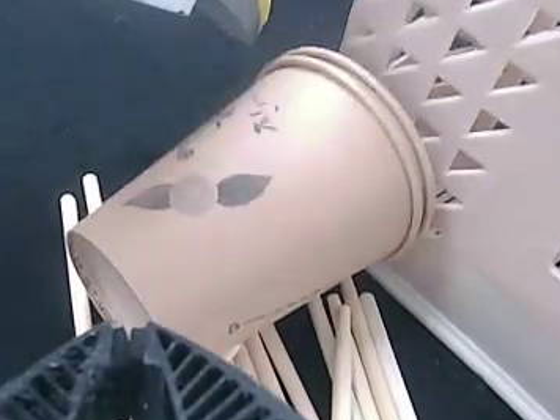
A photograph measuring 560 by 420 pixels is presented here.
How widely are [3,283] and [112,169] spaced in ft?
0.210

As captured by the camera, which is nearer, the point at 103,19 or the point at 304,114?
the point at 304,114

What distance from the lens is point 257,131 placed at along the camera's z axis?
20.0 centimetres

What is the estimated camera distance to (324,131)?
200mm

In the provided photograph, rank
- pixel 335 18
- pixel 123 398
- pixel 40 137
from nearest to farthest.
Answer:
pixel 123 398 → pixel 40 137 → pixel 335 18

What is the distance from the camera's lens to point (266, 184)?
0.192 meters

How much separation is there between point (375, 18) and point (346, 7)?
157 millimetres

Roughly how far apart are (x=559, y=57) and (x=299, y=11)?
0.642ft

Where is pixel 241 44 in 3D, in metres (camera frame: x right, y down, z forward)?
(-0.018, -0.076, 0.332)

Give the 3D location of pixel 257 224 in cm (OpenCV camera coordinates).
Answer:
(-0.6, 0.4, 18.9)

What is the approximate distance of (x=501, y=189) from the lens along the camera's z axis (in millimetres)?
206

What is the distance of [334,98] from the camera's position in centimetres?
20.5

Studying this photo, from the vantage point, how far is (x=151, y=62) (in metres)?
0.315

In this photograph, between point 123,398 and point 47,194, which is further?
point 47,194

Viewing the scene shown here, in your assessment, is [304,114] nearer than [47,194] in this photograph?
Yes

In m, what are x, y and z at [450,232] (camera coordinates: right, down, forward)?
(0.052, 0.007, 0.227)

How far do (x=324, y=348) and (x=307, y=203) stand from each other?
0.062m

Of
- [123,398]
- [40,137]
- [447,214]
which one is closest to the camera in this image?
[123,398]

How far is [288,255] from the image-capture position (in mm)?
193

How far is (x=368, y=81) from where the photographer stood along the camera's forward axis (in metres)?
0.205

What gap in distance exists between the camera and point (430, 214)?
0.722ft

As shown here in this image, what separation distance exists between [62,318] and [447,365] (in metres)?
0.128

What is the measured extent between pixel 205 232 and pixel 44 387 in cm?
8.3
